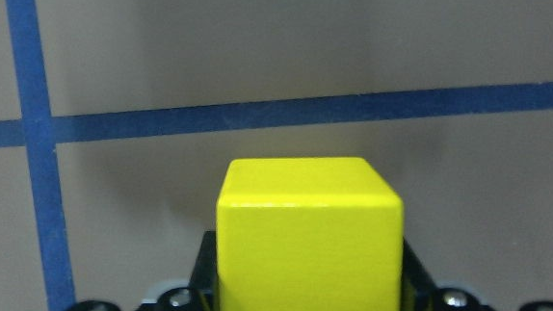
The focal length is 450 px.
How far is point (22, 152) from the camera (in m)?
0.173
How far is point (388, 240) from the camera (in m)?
0.124
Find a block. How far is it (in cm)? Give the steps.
Pixel: (308, 229)
Edges: (218, 250), (401, 250)
Apparent size = 401 - 218 = 183 px
Real size: about 5.1 cm
Distance from the camera = focal length * real size / apparent size = 450 * 5.1 / 183 = 12.5 cm
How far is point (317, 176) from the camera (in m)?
0.146
